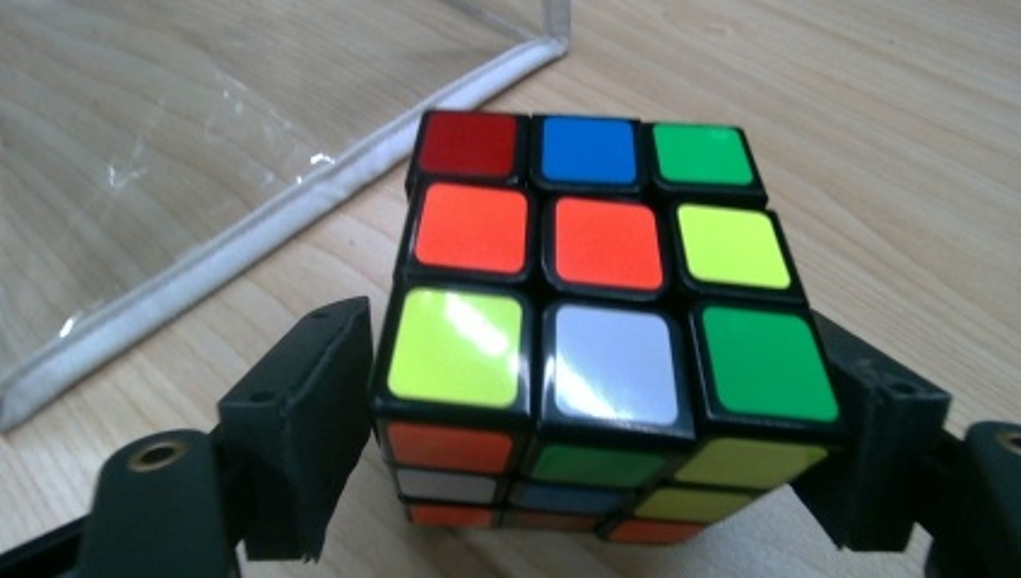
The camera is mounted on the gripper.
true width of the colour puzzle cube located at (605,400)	0.05 meters
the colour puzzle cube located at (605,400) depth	0.06 meters
